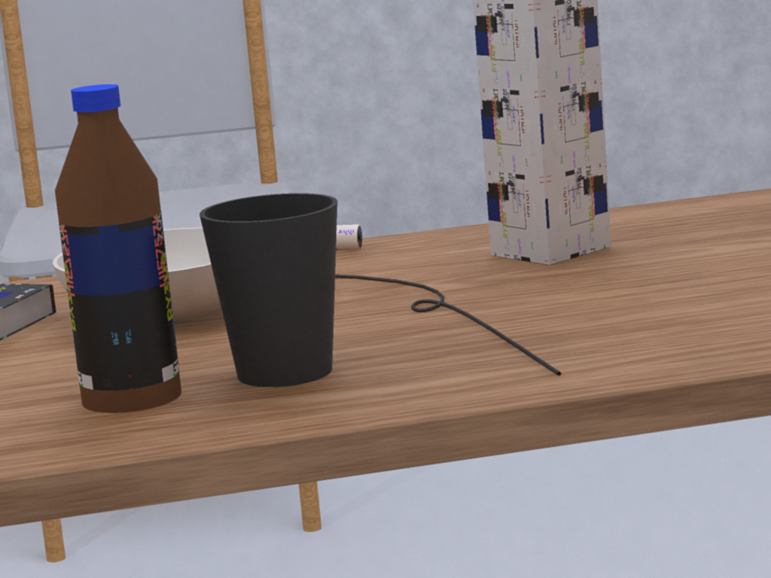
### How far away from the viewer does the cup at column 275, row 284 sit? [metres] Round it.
about 1.2 meters

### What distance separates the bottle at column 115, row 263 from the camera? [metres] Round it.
about 1.2 meters

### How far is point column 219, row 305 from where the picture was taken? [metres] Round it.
about 1.4 meters

